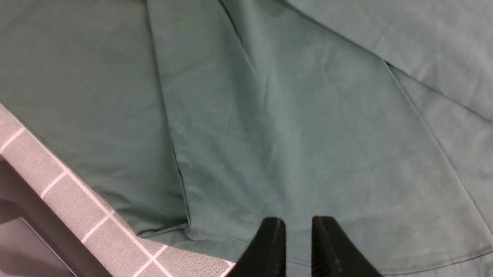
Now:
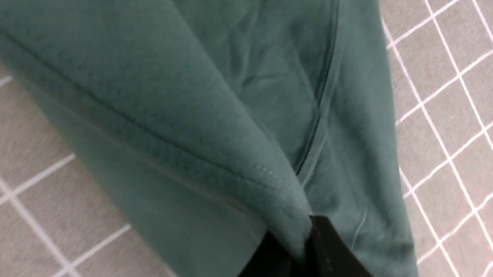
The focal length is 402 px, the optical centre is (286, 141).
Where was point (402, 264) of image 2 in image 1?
out of view
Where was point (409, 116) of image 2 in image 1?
out of view
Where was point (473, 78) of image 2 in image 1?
out of view
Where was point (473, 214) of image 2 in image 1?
out of view
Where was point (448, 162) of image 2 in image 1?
out of view
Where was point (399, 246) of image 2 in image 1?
out of view
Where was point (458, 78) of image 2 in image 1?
out of view
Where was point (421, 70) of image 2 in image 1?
out of view
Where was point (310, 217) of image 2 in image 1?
on the gripper
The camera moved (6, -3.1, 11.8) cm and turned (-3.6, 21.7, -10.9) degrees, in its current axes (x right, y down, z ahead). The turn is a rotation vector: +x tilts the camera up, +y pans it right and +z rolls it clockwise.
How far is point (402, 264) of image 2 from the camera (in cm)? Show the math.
Match in image 1: out of view, so can't triangulate
Estimated depth ≈ 29.2 cm
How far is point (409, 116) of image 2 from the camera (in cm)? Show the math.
Match in image 1: out of view, so can't triangulate
Estimated depth ≈ 29.4 cm
